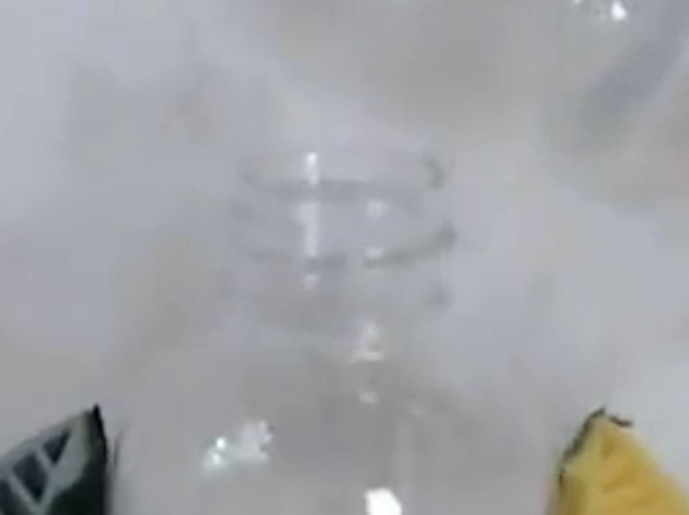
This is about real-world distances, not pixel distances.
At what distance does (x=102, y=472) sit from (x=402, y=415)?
1.31 inches

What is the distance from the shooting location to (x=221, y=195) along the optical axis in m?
0.13

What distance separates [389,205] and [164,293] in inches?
1.05

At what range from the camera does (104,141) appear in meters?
0.12

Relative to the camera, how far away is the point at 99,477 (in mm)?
122

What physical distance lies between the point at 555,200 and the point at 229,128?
35 mm

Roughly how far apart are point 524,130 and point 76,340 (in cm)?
5.4

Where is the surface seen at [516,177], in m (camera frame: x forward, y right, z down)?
(0.126, 0.018, -0.008)

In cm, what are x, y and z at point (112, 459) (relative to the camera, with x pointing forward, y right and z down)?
(12.8, -2.6, 2.3)

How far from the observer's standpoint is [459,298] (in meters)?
0.13

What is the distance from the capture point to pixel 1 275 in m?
0.13

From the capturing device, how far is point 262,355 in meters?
0.13

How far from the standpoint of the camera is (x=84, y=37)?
12.1cm

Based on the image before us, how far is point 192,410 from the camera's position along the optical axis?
127 mm

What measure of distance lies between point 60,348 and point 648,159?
0.07 metres

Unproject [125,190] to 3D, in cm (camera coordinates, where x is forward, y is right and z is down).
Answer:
(12.5, -2.4, -0.7)

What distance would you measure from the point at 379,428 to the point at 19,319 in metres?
0.04

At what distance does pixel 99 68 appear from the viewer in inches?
4.78
